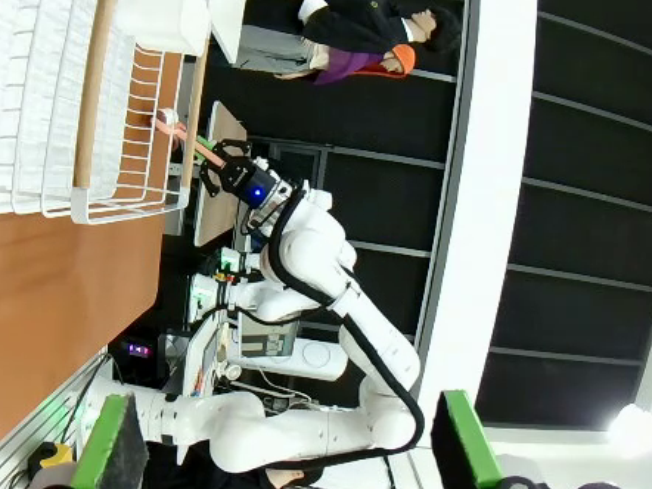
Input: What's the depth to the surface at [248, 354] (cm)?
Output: 303.0
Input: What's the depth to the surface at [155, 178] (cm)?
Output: 108.3
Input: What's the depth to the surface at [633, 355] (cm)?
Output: 408.2
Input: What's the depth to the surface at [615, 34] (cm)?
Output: 369.4
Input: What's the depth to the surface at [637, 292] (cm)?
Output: 399.5
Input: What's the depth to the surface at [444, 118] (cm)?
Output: 389.0
